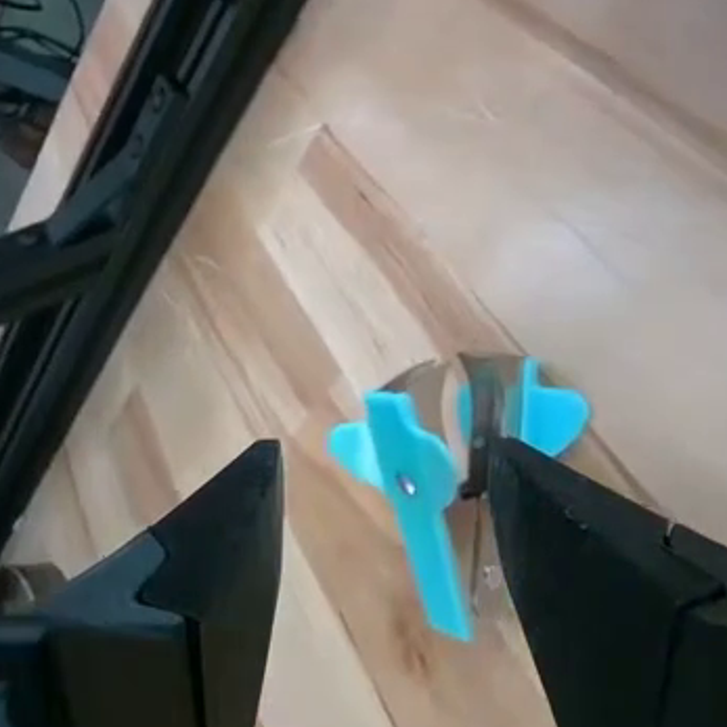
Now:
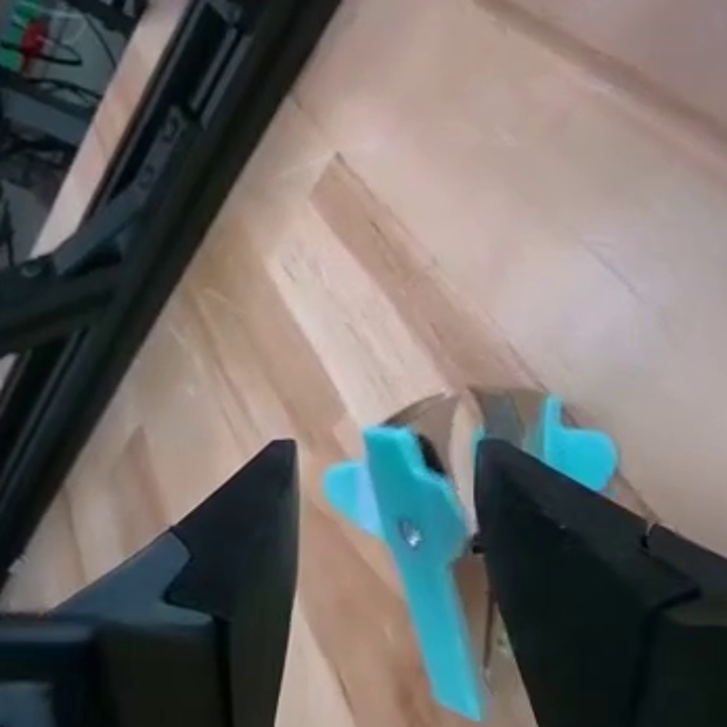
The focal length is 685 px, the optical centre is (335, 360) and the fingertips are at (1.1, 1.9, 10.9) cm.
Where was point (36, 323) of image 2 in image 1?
[33, 291]
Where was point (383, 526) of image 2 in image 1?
[383, 480]
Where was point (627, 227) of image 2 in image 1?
[602, 207]
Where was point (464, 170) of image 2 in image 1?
[448, 147]
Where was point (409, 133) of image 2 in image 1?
[395, 108]
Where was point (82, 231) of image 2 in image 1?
[72, 199]
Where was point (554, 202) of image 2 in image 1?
[534, 181]
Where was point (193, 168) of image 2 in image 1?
[181, 137]
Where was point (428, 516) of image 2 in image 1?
[423, 469]
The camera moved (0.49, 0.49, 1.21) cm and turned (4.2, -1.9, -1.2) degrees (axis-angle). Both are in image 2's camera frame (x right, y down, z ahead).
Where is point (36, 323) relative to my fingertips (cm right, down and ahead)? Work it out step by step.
In image 1: (33, 291)
Lens distortion: small
Without the rotation = (33, 291) rotated by (-4.2, 1.9, 1.2) degrees = (62, 336)
Shift in x = 62 - 36 = 26 px
Pixels from centre = 62 - 335 = -273 px
Depth = (focal length × move right - pixels from centre × move ahead) / shift = (685 × 0.49 - (-273) × 1.21) / 26 = (335.65 - (-330.33)) / 26 = 665.98 / 26 = 25.6 cm
Right of the camera = (x - centre x) × depth / focal length = (36 - 335) × 25.6 / 685 = -11.2 cm
Down from the camera = (y - centre y) × depth / focal length = (323 - 360) × 25.6 / 685 = -1.4 cm
From the fingertips = (right, down, depth) - fingertips = (-11.2, -1.4, 25.6) - (1.1, 1.9, 10.9) = (-12.3, -3.3, 14.7) cm
Between the fingers? no
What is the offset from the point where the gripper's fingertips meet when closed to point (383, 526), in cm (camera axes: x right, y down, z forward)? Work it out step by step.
In image 1: (383, 480)
Lens distortion: small
Without the rotation = (383, 480) rotated by (-4.2, 1.9, 1.2) degrees = (404, 534)
Shift in x = 404 - 383 = 21 px
Pixels from centre = 404 - 335 = 69 px
Depth = (focal length × move right - pixels from centre × move ahead) / shift = (685 × 0.49 - 69 × 1.21) / 21 = (335.65 - 83.49) / 21 = 252.16 / 21 = 12.0 cm
Right of the camera = (x - centre x) × depth / focal length = (383 - 335) × 12.0 / 685 = 0.8 cm
Down from the camera = (y - centre y) × depth / focal length = (526 - 360) × 12.0 / 685 = 2.9 cm
From the fingertips = (right, down, depth) - fingertips = (0.8, 2.9, 12.0) - (1.1, 1.9, 10.9) = (-0.3, 1.0, 1.1) cm
Between the fingers? maybe
